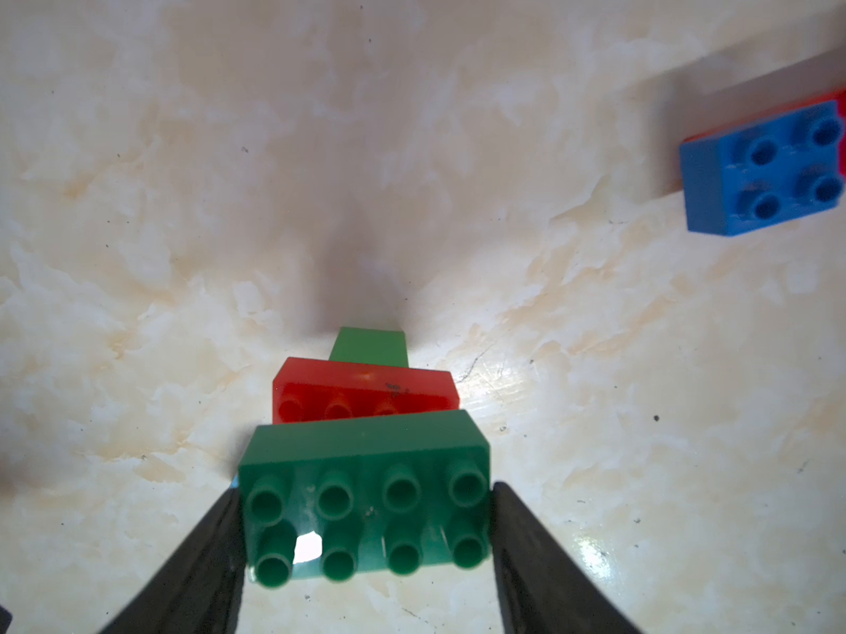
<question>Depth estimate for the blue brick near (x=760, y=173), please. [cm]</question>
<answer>roughly 11.5 cm</answer>
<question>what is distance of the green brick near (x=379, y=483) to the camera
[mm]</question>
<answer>roughly 84 mm</answer>
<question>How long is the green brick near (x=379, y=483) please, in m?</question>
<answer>roughly 0.056 m</answer>
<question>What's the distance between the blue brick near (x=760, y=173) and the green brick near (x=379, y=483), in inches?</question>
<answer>roughly 6.0 in</answer>
